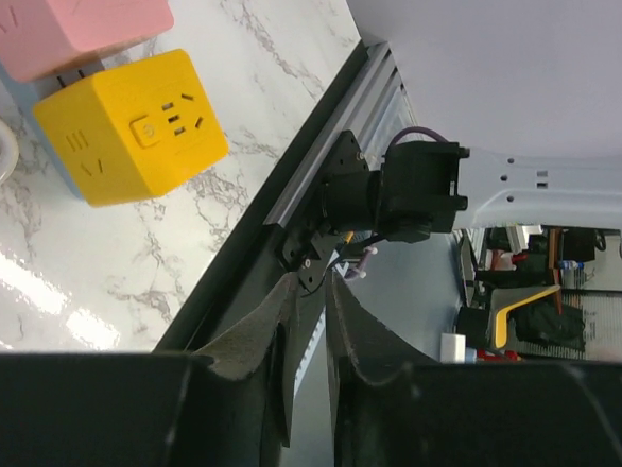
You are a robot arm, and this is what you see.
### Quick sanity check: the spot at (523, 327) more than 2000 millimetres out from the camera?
Yep

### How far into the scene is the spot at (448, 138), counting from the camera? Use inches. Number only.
27.9

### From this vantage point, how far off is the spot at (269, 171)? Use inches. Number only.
15.4

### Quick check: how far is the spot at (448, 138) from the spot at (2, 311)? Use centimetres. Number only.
66.5

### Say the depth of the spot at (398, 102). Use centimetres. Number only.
64.3

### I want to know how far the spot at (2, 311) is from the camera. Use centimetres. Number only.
21.5

